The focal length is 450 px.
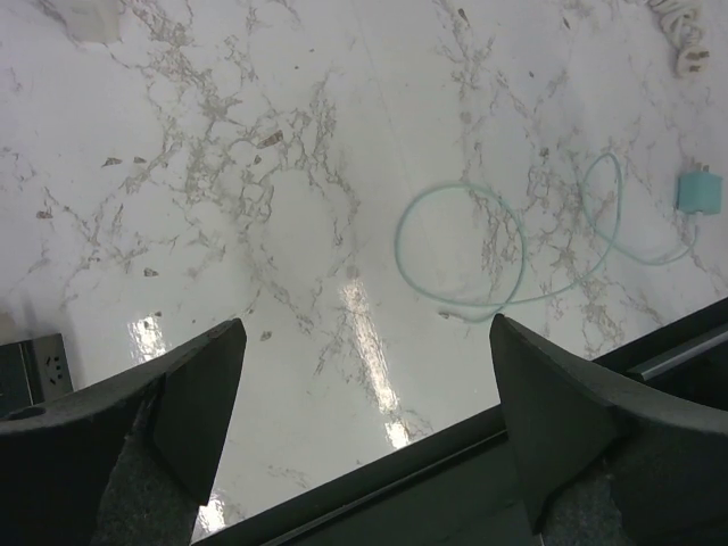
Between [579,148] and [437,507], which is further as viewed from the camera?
[579,148]

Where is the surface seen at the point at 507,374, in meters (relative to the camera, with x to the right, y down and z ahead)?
(0.040, 0.029, 0.131)

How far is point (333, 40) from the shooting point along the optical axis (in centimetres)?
40.5

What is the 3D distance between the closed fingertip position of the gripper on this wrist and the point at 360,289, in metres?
0.25

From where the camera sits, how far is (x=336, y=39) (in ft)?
1.33

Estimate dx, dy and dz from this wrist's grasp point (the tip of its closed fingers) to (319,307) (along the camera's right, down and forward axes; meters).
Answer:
(-0.043, 0.010, 0.241)

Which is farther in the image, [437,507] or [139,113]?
[437,507]

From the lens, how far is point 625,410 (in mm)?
73

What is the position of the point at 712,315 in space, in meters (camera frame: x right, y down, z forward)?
(0.416, 0.050, 0.536)

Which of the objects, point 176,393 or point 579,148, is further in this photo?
point 579,148

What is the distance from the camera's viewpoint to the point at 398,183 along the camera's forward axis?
417 mm

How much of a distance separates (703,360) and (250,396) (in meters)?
0.51

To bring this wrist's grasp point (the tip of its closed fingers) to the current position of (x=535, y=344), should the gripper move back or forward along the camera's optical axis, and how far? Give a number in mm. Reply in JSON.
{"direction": "back", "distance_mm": 33}

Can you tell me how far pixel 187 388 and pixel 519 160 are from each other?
1.410ft

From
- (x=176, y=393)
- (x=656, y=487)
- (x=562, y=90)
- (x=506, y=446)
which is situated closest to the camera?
(x=656, y=487)

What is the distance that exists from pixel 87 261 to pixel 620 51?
23.05 inches

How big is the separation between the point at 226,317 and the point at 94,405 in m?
0.30

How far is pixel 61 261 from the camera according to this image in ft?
1.09

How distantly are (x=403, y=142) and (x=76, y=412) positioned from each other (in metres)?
0.39

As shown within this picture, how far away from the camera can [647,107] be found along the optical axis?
514mm

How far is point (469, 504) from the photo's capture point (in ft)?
1.38

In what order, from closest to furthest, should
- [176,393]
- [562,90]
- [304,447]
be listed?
[176,393] → [304,447] → [562,90]

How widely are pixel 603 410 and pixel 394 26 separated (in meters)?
0.43

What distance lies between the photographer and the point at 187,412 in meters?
0.10

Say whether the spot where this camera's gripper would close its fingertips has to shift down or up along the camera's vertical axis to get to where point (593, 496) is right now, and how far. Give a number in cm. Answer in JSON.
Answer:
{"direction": "down", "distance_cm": 2.2}

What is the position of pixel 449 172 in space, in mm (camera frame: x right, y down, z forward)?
(77, -100, 434)

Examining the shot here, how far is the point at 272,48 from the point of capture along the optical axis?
0.39 m
